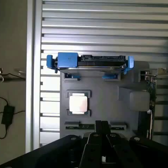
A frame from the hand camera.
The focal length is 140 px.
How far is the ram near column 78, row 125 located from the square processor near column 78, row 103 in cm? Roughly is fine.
about 5 cm

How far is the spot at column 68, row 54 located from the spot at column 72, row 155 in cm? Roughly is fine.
about 13 cm

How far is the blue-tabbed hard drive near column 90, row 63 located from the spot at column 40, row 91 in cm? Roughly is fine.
about 21 cm

